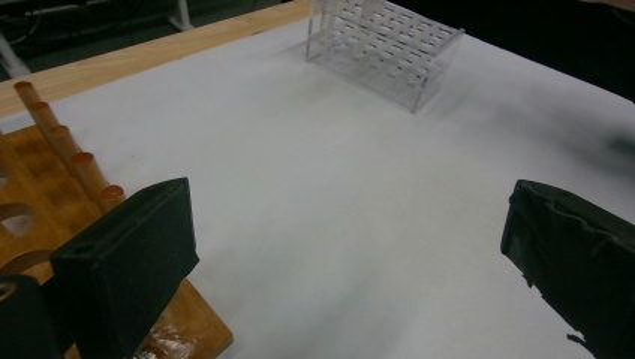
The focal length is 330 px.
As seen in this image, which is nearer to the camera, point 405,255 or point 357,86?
point 405,255

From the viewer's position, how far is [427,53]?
31.7 centimetres

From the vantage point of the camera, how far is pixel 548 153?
13.48 inches

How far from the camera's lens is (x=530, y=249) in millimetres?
77

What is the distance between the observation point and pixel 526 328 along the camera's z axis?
212 mm

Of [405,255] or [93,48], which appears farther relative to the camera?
[93,48]

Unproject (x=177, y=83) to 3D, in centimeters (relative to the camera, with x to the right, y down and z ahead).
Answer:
(-15.1, -10.5, 34.9)

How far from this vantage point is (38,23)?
60.96 inches

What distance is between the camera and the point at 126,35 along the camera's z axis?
1.598m

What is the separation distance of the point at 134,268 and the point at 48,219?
0.331 feet

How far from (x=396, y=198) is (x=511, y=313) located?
0.376ft

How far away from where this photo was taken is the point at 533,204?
0.075m

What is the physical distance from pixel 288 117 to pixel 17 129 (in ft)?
0.769

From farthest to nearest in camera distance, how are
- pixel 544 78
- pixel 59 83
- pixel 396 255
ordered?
pixel 544 78
pixel 59 83
pixel 396 255

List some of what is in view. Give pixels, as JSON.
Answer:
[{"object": "wooden rack", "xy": [45, 186]}]

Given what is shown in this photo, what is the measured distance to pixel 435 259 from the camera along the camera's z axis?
0.240 m

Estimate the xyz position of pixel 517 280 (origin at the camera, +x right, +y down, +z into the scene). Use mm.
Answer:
(146, 73, 236)
